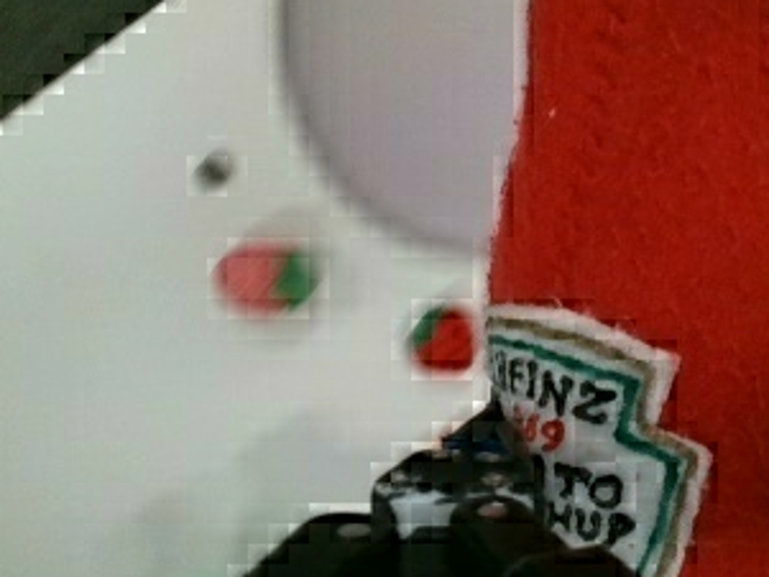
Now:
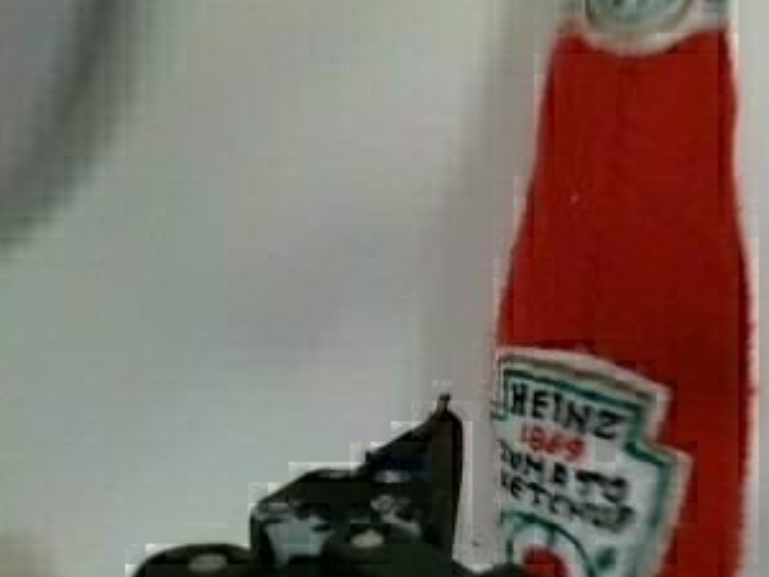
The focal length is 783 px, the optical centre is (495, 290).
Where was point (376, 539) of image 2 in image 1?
on the gripper
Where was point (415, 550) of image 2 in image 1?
on the gripper
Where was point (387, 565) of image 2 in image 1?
on the gripper
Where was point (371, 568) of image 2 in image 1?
on the gripper
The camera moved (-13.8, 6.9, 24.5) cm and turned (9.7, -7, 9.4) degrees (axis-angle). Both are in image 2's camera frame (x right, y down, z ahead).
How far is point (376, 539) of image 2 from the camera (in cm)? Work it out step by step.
In image 1: it moves with the camera, so can't triangulate
Estimated depth ≈ 10.0 cm
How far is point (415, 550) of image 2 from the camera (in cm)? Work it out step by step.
In image 1: it moves with the camera, so can't triangulate
Estimated depth ≈ 9.9 cm
